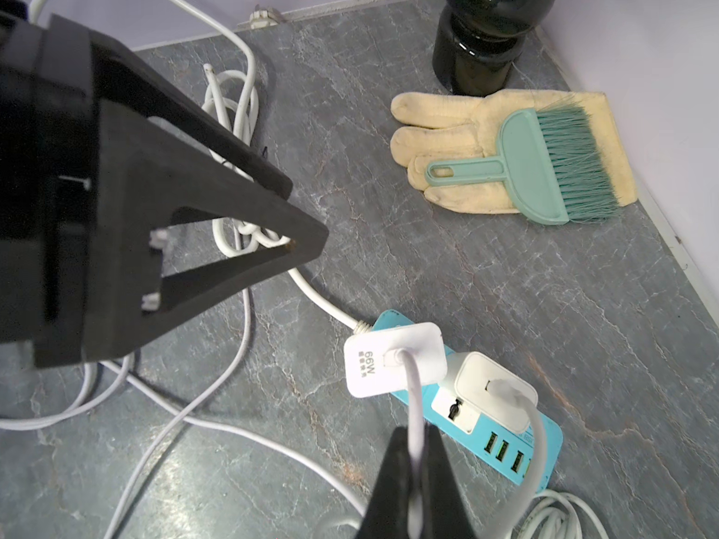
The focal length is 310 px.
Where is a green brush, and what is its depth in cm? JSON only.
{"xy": [547, 162], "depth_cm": 31.0}
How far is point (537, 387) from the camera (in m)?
0.26
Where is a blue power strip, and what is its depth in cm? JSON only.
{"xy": [504, 449], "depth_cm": 21.6}
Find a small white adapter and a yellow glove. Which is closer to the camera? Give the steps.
Small white adapter: pixel (375, 370), depth ≈ 12.7 cm
Yellow glove: pixel (458, 124), depth ≈ 32.8 cm
Comparison: 12.7 < 32.8
Closer to the camera: small white adapter
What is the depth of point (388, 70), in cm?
34.0
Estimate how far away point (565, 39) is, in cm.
38.7
